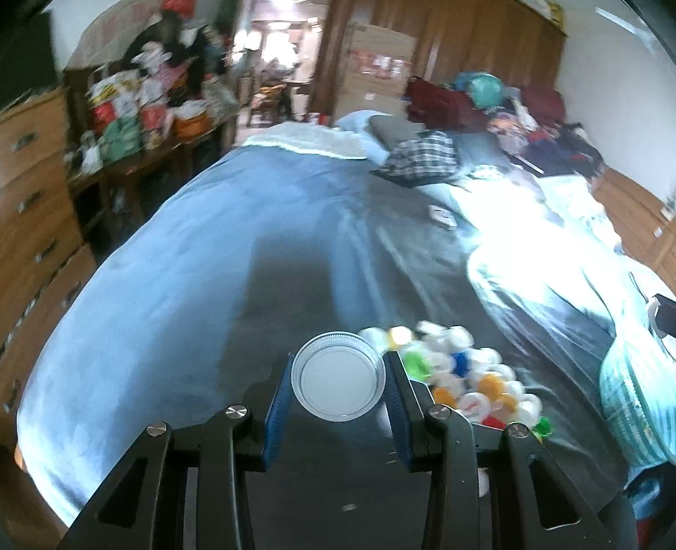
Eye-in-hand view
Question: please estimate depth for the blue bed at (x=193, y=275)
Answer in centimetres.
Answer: 30.7 cm

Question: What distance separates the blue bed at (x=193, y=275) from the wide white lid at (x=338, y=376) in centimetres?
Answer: 27.0 cm

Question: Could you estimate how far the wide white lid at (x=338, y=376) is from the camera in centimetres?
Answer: 11.1 cm

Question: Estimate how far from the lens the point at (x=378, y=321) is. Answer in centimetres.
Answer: 31.7 cm

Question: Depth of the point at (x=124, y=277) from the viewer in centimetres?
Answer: 27.6 cm

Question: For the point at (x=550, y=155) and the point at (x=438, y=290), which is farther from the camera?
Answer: the point at (x=550, y=155)

